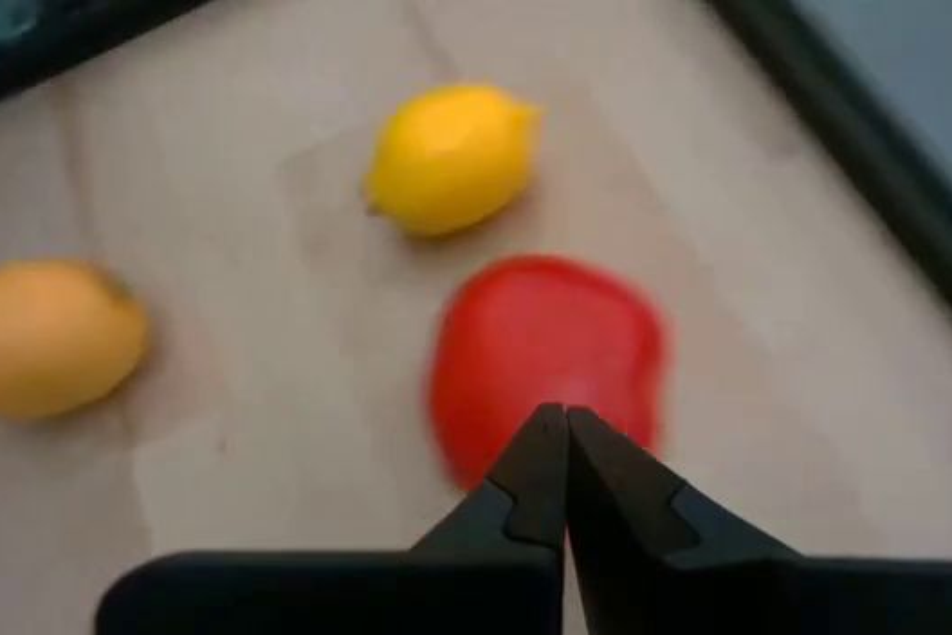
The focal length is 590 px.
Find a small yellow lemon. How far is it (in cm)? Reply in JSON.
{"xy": [453, 156], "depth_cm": 20.2}
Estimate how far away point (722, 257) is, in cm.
22.1
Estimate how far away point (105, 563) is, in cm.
21.8
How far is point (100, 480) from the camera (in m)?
0.229
